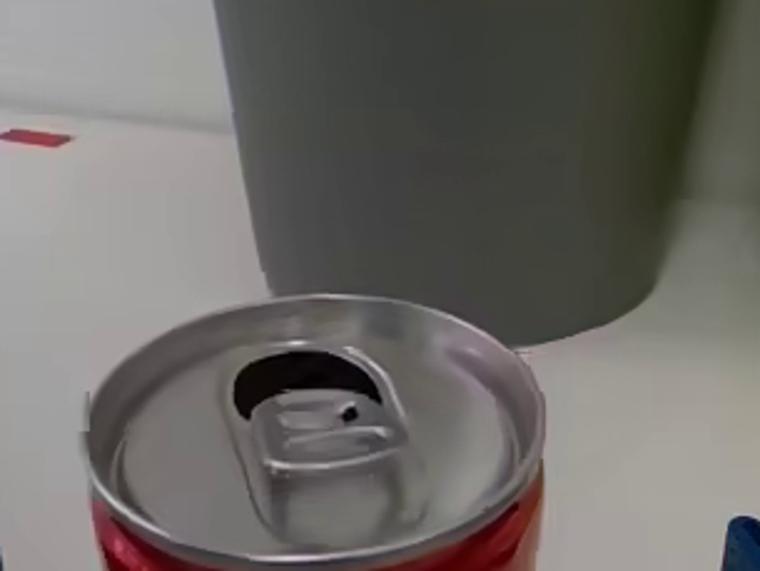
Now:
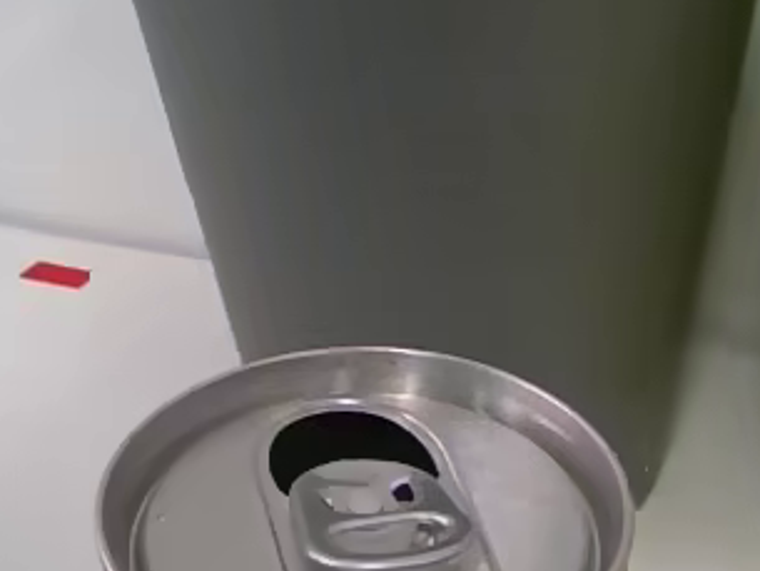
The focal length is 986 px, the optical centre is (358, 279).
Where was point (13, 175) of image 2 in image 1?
out of view
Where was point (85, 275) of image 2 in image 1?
[67, 141]
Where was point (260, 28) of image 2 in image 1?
out of view
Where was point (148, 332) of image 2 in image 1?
[130, 179]
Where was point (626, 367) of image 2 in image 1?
[634, 106]
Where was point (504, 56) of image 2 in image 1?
out of view
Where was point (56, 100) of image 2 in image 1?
out of view
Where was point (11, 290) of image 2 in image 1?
out of view
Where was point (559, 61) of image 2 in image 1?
out of view
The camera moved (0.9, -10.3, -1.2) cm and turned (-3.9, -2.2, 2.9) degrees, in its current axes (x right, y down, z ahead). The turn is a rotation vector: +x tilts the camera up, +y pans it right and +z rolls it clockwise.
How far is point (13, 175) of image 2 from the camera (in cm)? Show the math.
Same point in image 1: out of view, so can't triangulate
Estimated depth ≈ 59.3 cm
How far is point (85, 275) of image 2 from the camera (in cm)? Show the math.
Same point in image 1: (67, 141)
Lens distortion: small
With the camera's turn undone = (67, 141) rotated by (3.9, 2.2, -2.9) degrees = (96, 88)
Shift in y = 88 - 275 = -187 px
Pixels from centre = 88 - 279 = -191 px
Depth = (focal length * move down - pixels from centre * move ahead) / shift = (986 * (-10.3) - (-191) * (-1.2)) / (-187) = (-10155.8 - 229.2) / (-187) = -10385 / (-187) = 55.5 cm
